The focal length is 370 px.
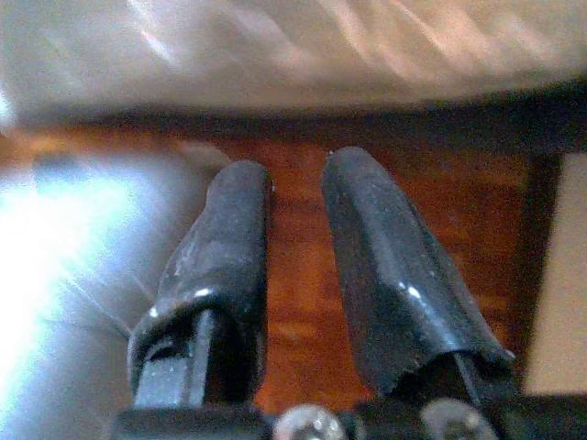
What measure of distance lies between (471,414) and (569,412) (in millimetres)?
14

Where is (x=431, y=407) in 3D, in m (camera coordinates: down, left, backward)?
(0.030, -0.022, -0.057)

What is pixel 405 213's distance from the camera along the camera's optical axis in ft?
0.215

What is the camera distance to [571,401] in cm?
5.5

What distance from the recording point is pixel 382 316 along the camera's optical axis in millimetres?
60

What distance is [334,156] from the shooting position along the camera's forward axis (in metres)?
0.093

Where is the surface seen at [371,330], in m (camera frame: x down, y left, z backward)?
(0.019, -0.014, -0.063)

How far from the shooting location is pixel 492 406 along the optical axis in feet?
0.182

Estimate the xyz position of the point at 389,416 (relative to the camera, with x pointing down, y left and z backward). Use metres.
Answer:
(0.030, -0.015, -0.055)

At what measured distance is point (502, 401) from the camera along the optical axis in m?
0.055

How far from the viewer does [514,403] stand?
5.4 cm

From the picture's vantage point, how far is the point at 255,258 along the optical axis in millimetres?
60

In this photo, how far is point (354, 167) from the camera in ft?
0.263
